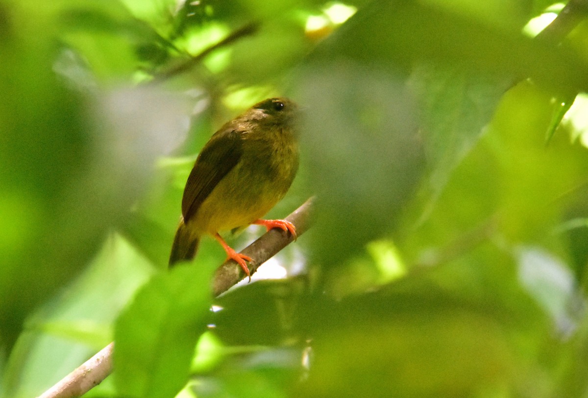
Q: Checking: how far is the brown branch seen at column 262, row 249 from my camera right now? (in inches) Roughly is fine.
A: 18 inches
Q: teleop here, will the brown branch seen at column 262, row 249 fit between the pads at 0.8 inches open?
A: yes
